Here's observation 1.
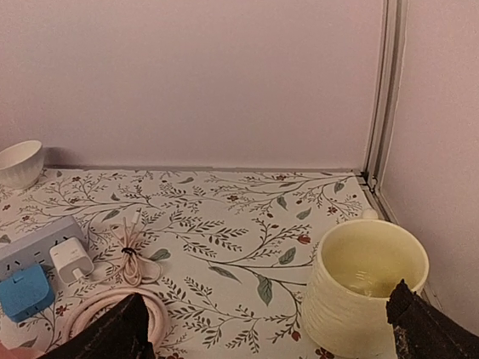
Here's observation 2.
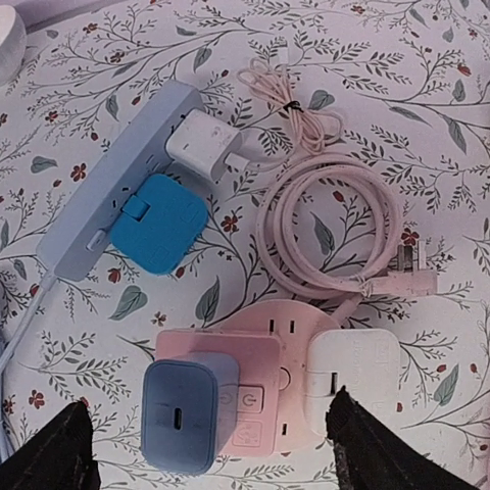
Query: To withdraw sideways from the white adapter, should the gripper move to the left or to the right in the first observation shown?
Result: right
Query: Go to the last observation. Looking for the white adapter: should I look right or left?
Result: right
